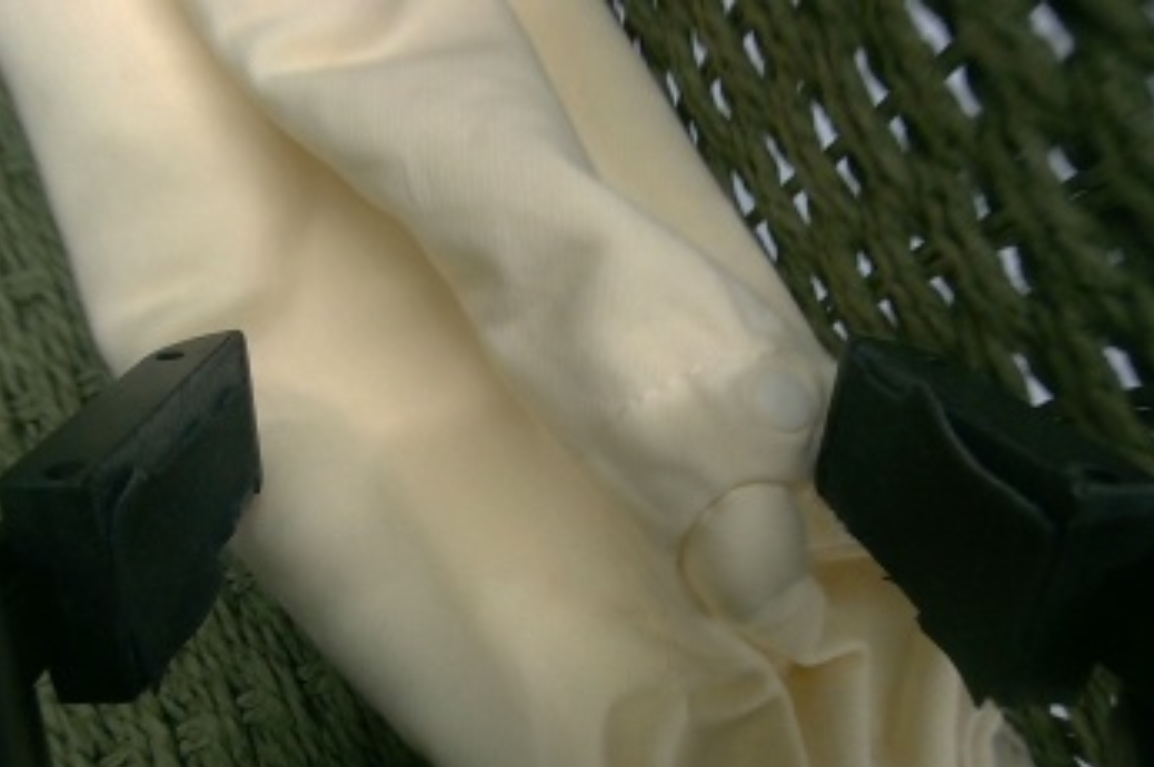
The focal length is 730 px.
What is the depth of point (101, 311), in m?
0.12
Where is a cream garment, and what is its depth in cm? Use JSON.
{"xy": [415, 198], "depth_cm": 10.0}
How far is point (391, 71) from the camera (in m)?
0.10
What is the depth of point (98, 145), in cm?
11.8
